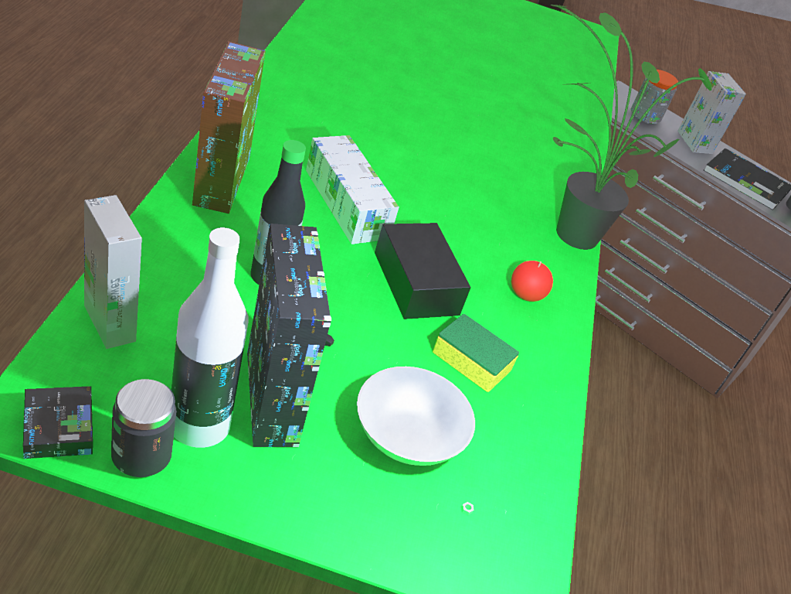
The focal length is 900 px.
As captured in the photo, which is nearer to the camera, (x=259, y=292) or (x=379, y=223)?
(x=259, y=292)

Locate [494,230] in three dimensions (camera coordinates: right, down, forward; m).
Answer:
(0.172, -0.116, 1.552)

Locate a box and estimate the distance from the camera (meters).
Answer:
(57, 422), 1.033 meters

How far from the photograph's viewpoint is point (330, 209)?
1.481 m

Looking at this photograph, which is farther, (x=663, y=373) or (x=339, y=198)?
(x=663, y=373)

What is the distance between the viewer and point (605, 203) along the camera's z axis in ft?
4.949

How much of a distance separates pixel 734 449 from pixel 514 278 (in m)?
1.244

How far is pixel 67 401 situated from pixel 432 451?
0.452 meters

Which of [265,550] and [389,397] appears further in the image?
[389,397]

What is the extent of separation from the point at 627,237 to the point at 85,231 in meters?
1.678

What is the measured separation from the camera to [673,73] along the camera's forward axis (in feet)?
13.063

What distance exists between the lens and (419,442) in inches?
45.86

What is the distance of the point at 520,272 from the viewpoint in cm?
140.1

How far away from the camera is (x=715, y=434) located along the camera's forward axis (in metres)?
2.369

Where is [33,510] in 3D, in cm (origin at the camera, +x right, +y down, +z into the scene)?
(-71.2, 42.0, 176.5)

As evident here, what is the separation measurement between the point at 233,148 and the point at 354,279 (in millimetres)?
266

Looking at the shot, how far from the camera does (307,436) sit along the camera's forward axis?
113.4cm

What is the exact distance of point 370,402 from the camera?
46.02 inches
